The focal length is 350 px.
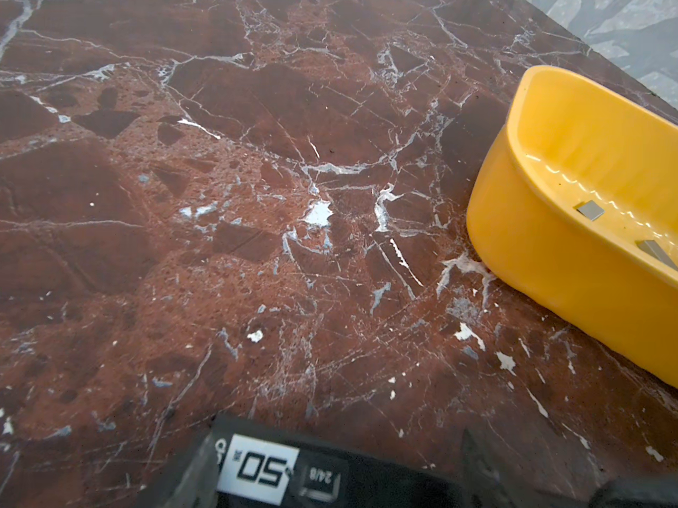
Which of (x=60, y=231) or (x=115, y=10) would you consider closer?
(x=60, y=231)

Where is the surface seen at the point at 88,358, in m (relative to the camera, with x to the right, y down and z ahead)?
(-0.095, 0.037, 0.136)

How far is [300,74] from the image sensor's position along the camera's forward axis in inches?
11.01

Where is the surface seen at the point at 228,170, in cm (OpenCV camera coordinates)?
(-6.4, -4.6, 20.5)

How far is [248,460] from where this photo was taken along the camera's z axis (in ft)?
0.327

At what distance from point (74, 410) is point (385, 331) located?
127 mm

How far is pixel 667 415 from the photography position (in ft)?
0.633

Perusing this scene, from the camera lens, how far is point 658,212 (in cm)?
27.4

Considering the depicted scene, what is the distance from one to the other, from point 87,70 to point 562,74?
31.3 centimetres

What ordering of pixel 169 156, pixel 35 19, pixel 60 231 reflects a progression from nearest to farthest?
pixel 60 231, pixel 169 156, pixel 35 19

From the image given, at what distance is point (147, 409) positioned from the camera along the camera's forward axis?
132mm

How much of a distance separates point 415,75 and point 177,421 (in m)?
0.322

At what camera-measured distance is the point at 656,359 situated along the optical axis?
18.7 cm

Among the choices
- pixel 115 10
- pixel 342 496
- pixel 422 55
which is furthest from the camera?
pixel 422 55

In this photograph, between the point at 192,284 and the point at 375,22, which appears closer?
the point at 192,284

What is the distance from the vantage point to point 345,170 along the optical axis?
0.233 m

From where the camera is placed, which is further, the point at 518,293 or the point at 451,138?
the point at 451,138

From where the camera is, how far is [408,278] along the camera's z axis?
19.7cm

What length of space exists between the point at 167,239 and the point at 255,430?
10.4 cm

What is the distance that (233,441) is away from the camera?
0.335 feet

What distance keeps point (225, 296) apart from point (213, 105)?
134mm

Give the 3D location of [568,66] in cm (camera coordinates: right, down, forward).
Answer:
(29.7, -22.8, 45.7)

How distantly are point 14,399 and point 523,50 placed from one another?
1.810ft
